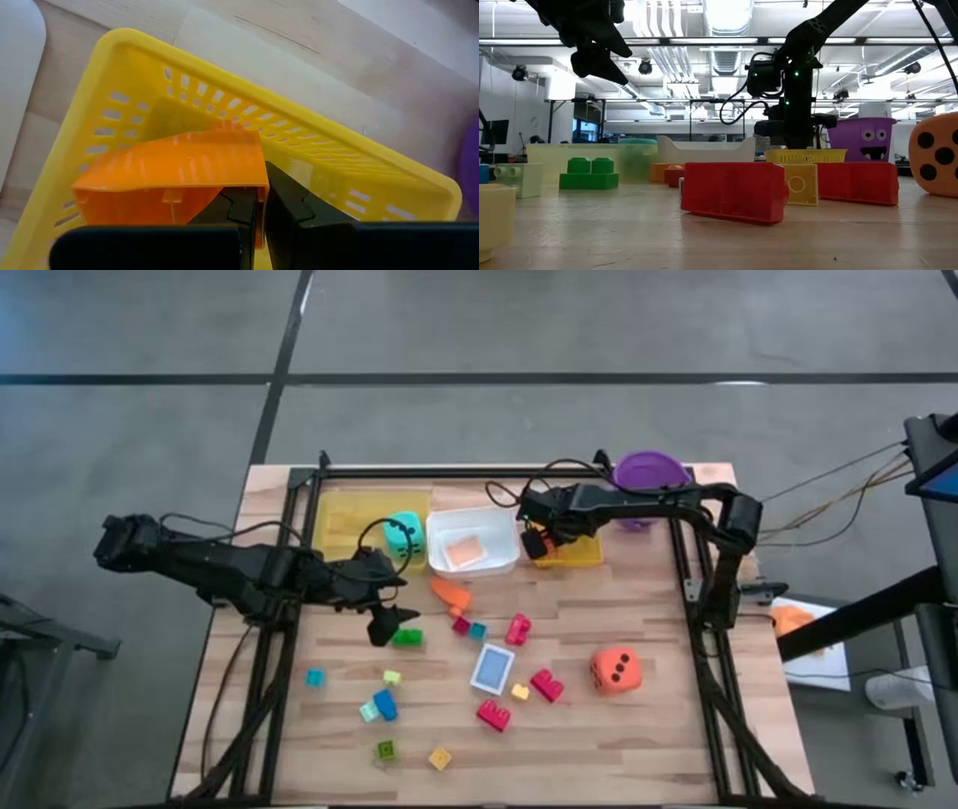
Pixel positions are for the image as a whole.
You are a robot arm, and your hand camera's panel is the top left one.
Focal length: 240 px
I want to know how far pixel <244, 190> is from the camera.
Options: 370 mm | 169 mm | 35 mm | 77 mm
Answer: 77 mm
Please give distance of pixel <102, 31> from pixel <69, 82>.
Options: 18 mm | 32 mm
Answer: 32 mm
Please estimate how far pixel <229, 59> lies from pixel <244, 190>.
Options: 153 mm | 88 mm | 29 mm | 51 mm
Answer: 88 mm
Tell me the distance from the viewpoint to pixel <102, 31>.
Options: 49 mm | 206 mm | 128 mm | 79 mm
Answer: 128 mm
